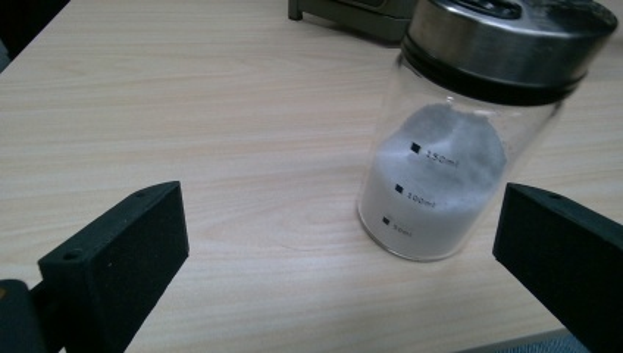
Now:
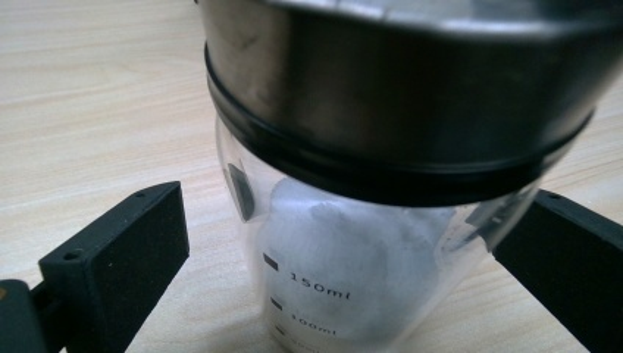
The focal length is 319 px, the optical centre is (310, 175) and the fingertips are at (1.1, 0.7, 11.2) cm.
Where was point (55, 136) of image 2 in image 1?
[197, 100]
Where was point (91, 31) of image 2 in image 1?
[214, 34]
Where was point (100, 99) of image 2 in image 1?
[227, 80]
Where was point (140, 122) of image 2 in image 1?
[257, 99]
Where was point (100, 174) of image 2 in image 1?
[238, 129]
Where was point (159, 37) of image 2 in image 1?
[264, 42]
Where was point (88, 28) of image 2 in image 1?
[212, 32]
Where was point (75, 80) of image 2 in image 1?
[207, 66]
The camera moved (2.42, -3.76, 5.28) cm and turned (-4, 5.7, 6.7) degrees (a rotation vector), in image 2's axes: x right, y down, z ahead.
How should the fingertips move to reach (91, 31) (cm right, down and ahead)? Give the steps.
Same point in image 1: (214, 34)
Lens distortion: small
With the camera's turn undone = (214, 34) rotated by (4, -5.7, -6.7) degrees = (156, 15)
Shift in x = 156 - 91 = 65 px
Pixels from centre = 156 - 310 = -154 px
Depth = (focal length × move right - pixels from centre × move ahead) / shift = (319 × 2.42 - (-154) × 5.28) / 65 = (771.98 - (-813.12)) / 65 = 1585.1 / 65 = 24.4 cm
Right of the camera ≈ -16.9 cm
Down from the camera ≈ -11.1 cm
From the fingertips = (right, down, depth) - fingertips = (-16.9, -11.1, 24.4) - (1.1, 0.7, 11.2) = (-18.0, -11.8, 13.2) cm
Between the fingers? no
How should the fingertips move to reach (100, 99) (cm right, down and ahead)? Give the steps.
Same point in image 1: (227, 80)
Lens distortion: small
With the camera's turn undone = (227, 80) rotated by (4, -5.7, -6.7) degrees = (177, 64)
Shift in x = 177 - 100 = 77 px
Pixels from centre = 177 - 310 = -133 px
Depth = (focal length × move right - pixels from centre × move ahead) / shift = (319 × 2.42 - (-133) × 5.28) / 77 = (771.98 - (-702.24)) / 77 = 1474.22 / 77 = 19.1 cm
Right of the camera = (x - centre x) × depth / focal length = (100 - 310) × 19.1 / 319 = -12.6 cm
Down from the camera = (y - centre y) × depth / focal length = (99 - 175) × 19.1 / 319 = -4.6 cm
From the fingertips = (right, down, depth) - fingertips = (-12.6, -4.6, 19.1) - (1.1, 0.7, 11.2) = (-13.7, -5.3, 7.9) cm
Between the fingers? no
